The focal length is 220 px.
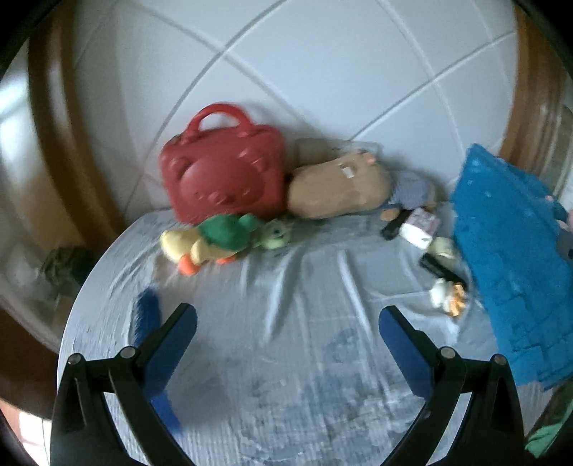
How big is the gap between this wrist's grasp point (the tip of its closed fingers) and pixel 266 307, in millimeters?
295

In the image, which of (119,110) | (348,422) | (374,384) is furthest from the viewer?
(119,110)

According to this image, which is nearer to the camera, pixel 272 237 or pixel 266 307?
pixel 266 307

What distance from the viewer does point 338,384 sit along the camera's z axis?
303 mm

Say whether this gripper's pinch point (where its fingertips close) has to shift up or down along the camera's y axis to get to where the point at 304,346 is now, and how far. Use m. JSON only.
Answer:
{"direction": "down", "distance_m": 0.148}

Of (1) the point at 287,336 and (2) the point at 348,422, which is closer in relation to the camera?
(2) the point at 348,422

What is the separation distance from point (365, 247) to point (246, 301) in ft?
1.016

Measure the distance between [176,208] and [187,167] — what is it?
0.117 metres

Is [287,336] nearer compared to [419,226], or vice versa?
[287,336]

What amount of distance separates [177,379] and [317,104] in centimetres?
66.9

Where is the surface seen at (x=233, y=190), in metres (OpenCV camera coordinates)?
(-0.113, -0.111, 0.455)

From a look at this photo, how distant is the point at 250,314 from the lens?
0.397 metres

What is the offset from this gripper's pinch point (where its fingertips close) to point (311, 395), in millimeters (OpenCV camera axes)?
(40, 213, 161)

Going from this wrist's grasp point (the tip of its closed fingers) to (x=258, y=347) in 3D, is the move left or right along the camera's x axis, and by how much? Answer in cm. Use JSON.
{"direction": "left", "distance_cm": 4.8}

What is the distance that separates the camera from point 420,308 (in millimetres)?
398

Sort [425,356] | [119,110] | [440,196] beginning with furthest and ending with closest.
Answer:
[440,196] > [119,110] > [425,356]

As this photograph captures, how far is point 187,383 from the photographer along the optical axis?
0.292m

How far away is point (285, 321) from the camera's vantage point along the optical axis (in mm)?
389

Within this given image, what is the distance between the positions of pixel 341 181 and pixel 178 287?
0.437 meters

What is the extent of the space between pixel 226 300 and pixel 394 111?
0.643m

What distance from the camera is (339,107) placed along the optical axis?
18.93 inches

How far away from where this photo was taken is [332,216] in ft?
1.767

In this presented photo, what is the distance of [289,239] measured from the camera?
0.532 meters

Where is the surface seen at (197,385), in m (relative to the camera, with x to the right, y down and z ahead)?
(-0.150, 0.243, 0.292)

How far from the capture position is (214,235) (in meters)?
0.407

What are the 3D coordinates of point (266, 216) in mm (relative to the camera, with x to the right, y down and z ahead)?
(-47, -62, 529)

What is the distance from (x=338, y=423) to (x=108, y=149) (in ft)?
2.795
